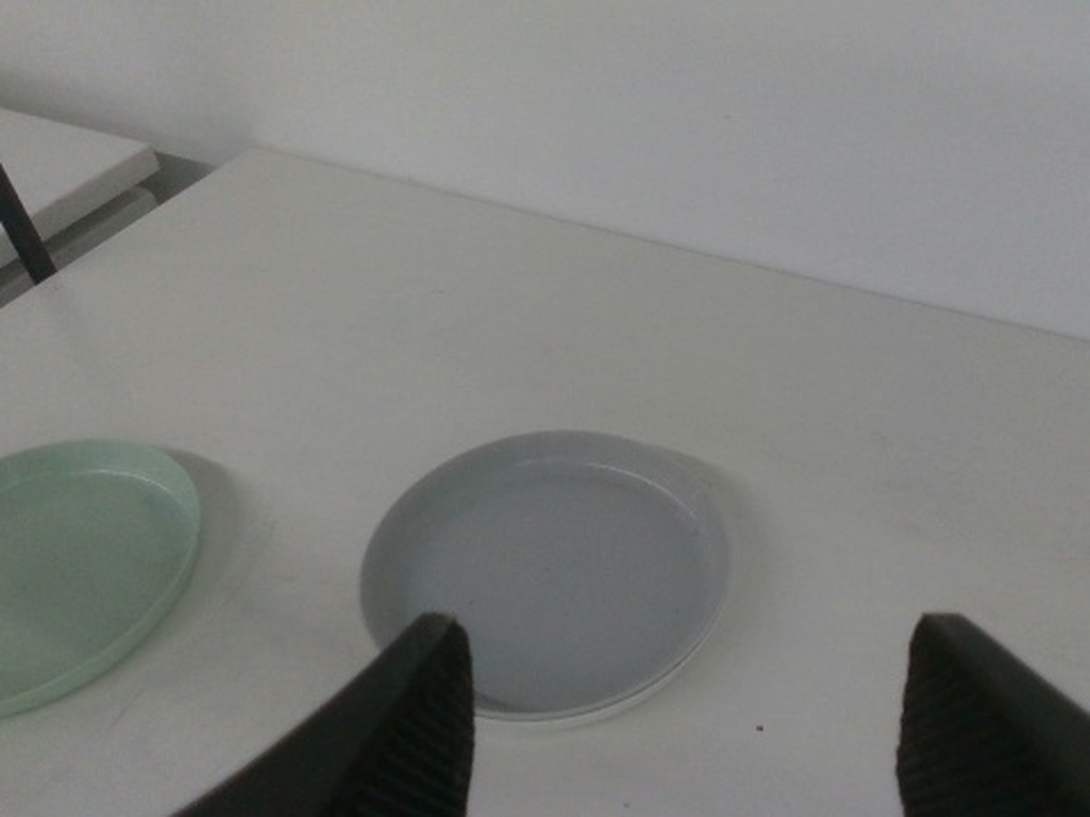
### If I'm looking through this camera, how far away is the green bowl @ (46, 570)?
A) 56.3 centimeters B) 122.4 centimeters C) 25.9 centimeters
A

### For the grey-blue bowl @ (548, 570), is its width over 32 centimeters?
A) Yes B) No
B

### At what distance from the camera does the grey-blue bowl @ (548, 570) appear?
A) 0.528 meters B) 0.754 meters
A

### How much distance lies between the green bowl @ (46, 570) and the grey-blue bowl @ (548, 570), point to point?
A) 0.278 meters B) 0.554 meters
A

